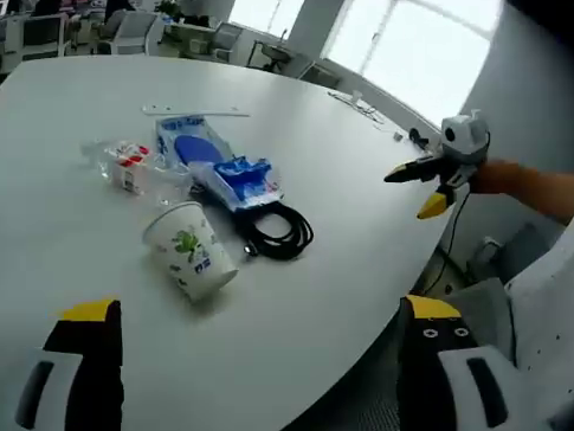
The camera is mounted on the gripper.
distance from the spot at pixel x=389, y=253 to the spot at pixel x=275, y=90 (mm):
830
range to the spot at pixel x=336, y=75 (mm):
2500
range to the spot at pixel x=316, y=108 (mm):
1008
d(the spot at pixel x=397, y=47, the spot at pixel x=459, y=110) (mm):
918
less depth (the spot at pixel x=397, y=47 vs the spot at pixel x=51, y=258):
spot at pixel x=51, y=258
the spot at pixel x=275, y=90 depth estimate (mm):
960
depth at the spot at pixel x=389, y=253 (mm):
437
